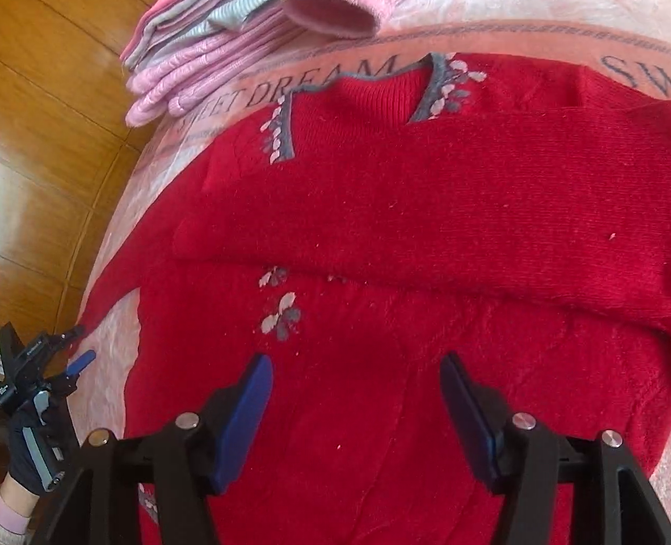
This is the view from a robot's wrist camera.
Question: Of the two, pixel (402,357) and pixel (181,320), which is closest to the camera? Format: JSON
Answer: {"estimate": "pixel (402,357)"}

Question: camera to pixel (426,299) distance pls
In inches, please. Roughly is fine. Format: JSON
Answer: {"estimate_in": 6}

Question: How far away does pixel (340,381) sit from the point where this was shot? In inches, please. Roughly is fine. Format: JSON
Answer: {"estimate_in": 6}

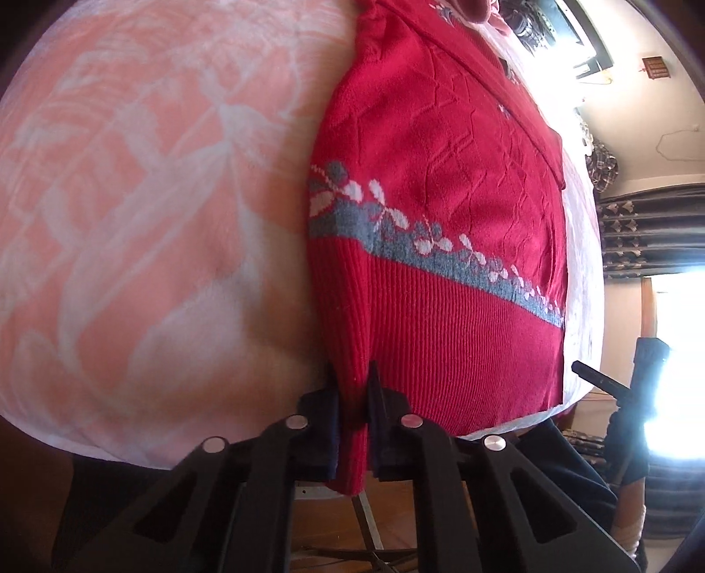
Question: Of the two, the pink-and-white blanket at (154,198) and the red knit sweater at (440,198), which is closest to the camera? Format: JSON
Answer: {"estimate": "pink-and-white blanket"}

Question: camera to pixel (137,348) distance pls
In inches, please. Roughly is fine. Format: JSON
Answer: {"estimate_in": 3}

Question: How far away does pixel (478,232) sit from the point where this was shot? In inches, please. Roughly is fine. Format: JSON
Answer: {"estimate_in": 7}

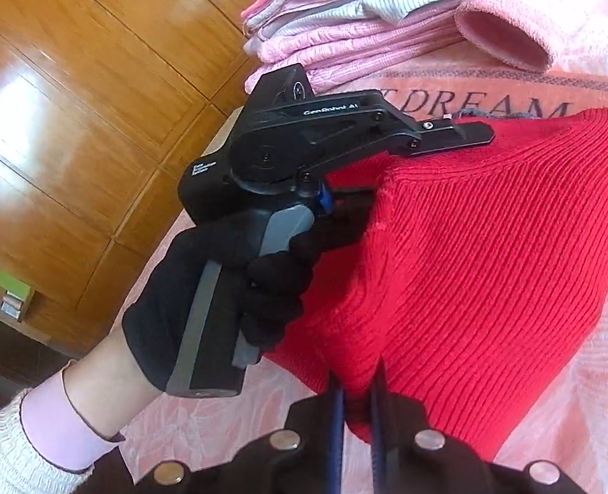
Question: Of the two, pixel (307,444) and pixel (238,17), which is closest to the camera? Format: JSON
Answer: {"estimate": "pixel (307,444)"}

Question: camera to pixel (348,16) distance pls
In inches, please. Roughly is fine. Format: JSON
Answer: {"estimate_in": 18}

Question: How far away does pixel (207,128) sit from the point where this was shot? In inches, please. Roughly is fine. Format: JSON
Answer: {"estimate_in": 67}

